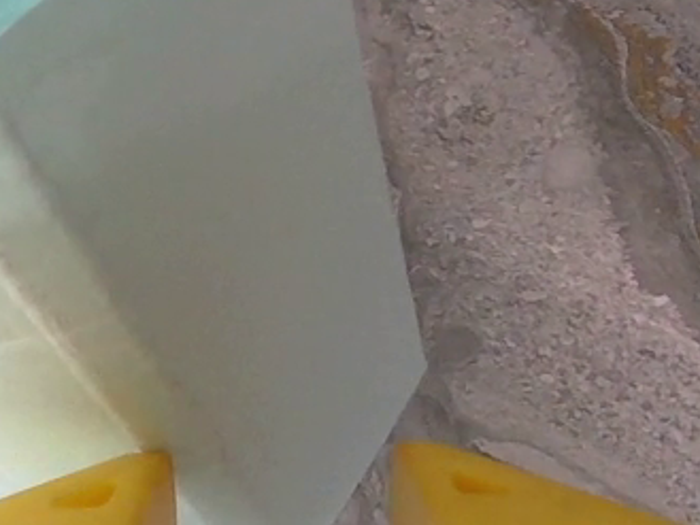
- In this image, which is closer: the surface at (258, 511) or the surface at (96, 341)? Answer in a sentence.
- That's the surface at (96, 341).
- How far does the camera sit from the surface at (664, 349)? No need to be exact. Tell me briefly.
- 208 mm from the camera.
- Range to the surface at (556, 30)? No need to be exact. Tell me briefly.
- 224 mm or so.
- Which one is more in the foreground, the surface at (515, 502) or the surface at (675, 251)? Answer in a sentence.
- It looks like the surface at (515, 502) is nearer.
